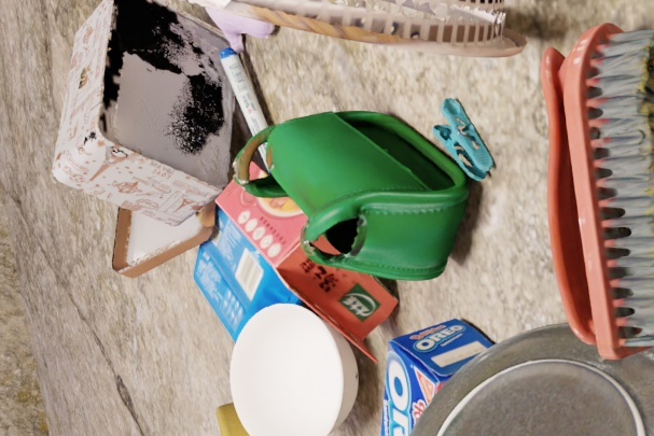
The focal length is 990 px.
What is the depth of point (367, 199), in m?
0.586
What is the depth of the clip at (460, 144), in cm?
59.1
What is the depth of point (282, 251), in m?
0.686
